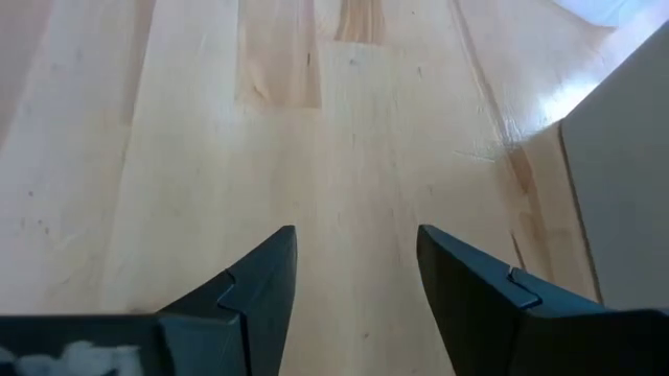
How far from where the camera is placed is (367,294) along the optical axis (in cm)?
13.8

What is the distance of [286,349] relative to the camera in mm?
124

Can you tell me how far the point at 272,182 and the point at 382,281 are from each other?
6.3cm

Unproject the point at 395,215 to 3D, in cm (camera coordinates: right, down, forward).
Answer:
(2.9, 1.3, 15.5)

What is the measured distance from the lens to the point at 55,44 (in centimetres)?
15.9

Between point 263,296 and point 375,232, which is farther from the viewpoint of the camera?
point 375,232

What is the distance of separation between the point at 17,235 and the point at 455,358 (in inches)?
6.06

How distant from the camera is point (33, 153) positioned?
13.6 cm

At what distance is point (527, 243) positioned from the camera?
0.16 m

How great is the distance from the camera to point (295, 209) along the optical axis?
0.15m

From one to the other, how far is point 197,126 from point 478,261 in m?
0.13

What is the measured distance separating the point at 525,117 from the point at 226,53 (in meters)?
0.17

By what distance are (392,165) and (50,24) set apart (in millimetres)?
178

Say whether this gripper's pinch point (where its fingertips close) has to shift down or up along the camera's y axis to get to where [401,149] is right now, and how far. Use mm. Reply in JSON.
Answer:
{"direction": "up", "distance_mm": 37}

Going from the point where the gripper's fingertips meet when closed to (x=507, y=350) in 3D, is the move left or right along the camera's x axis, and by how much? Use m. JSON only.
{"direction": "right", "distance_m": 0.024}

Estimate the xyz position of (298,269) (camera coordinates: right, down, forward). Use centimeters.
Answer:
(-1.3, 3.3, 13.7)

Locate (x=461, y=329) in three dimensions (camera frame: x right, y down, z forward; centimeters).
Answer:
(3.2, 3.5, 8.4)

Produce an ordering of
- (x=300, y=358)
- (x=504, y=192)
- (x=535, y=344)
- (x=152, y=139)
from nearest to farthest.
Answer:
1. (x=535, y=344)
2. (x=300, y=358)
3. (x=152, y=139)
4. (x=504, y=192)

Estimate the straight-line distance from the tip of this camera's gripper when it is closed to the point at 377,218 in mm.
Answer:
44

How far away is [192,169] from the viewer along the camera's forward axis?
0.478ft

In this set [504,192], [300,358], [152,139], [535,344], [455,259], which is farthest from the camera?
[504,192]

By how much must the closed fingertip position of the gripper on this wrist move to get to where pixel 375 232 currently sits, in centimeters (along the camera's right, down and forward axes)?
(0.9, 0.1, 4.0)

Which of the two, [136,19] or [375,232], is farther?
[136,19]

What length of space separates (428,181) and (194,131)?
0.11 meters

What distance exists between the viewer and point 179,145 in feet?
0.49

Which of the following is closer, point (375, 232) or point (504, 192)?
point (375, 232)

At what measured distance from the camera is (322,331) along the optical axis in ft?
0.42
